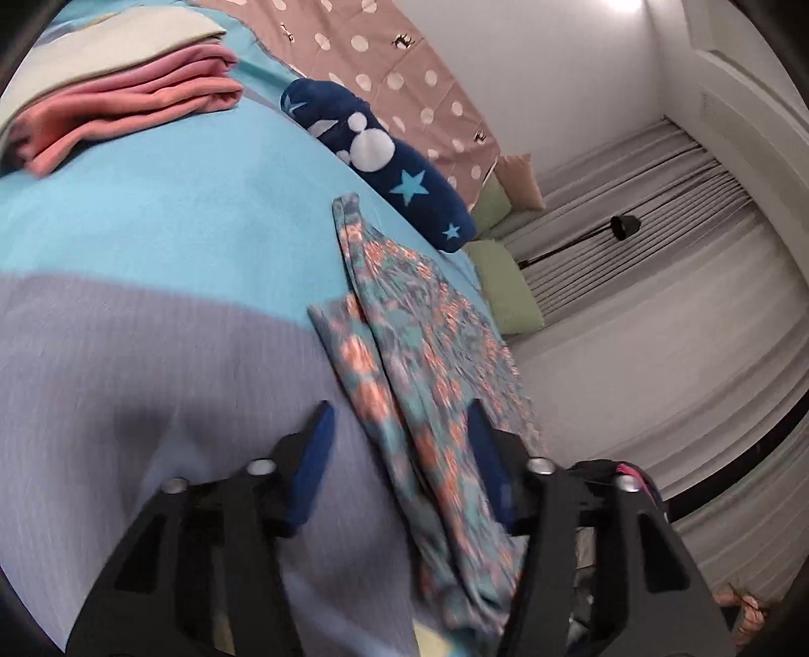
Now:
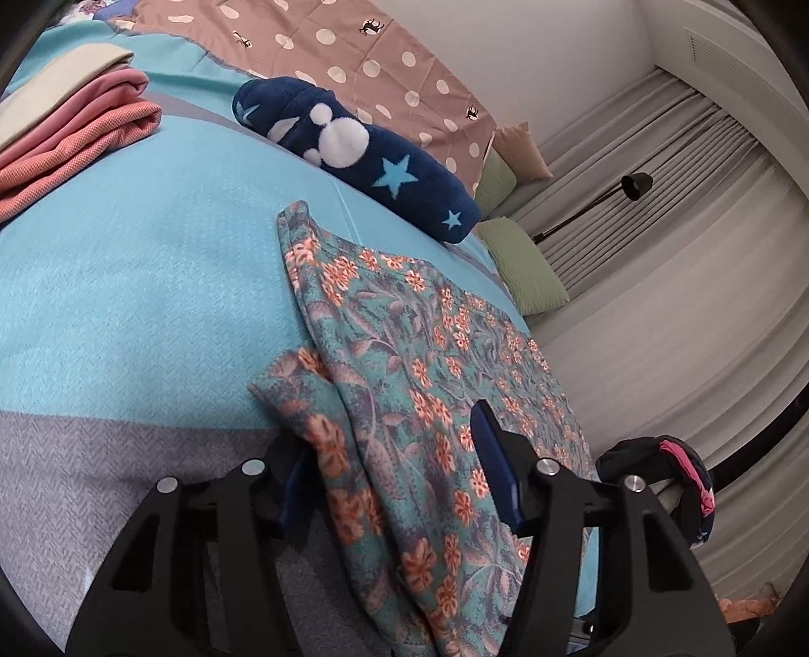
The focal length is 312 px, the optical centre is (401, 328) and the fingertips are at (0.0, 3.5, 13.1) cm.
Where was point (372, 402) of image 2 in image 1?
[396, 339]
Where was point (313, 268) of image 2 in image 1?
[361, 245]
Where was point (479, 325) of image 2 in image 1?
[465, 319]
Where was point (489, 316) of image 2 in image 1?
[472, 315]
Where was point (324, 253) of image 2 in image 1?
[364, 236]
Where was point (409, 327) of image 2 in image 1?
[422, 300]
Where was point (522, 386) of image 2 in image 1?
[494, 377]
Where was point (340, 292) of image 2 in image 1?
[375, 266]
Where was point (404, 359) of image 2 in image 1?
[421, 319]
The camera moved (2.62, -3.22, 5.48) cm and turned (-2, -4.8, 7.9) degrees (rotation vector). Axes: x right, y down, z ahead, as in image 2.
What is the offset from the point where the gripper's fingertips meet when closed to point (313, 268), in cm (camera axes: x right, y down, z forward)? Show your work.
Same point in image 1: (361, 245)
Lens distortion: small
With the camera's turn undone = (361, 245) rotated by (2, 4.8, -7.9) degrees = (375, 239)
Shift in x = 375 − 313 = 62 px
Pixels from centre = 375 − 401 = -26 px
Depth = (focal length × move right − pixels from centre × move ahead) ÷ shift = (312 × 2.62 − (-26) × 5.48) ÷ 62 = (817.44 − (-142.48)) ÷ 62 = 959.92 ÷ 62 = 15.5 cm
Right of the camera ≈ -4.6 cm
Down from the camera ≈ -3.1 cm
From the fingertips = (right, down, depth) − fingertips = (-4.6, -3.1, 15.5) − (0.0, 3.5, 13.1) = (-4.6, -6.6, 2.4) cm
Between the fingers? no
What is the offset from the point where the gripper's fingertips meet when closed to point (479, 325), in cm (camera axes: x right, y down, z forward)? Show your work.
Same point in image 1: (465, 319)
Lens distortion: small
With the camera's turn undone = (465, 319) rotated by (2, 4.8, -7.9) degrees = (490, 297)
Shift in y = 297 − 325 = -28 px
Pixels from centre = 297 − 328 = -31 px
Depth = (focal length × move down − pixels from centre × move ahead) ÷ shift = (312 × (-3.22) − (-31) × 5.48) ÷ (-28) = (-1004.64 − (-169.88)) ÷ (-28) = -834.76 ÷ (-28) = 29.8 cm
Right of the camera ≈ 7.7 cm
Down from the camera ≈ -0.2 cm
From the fingertips = (right, down, depth) − fingertips = (7.7, -0.2, 29.8) − (0.0, 3.5, 13.1) = (7.7, -3.7, 16.7) cm
Between the fingers? no
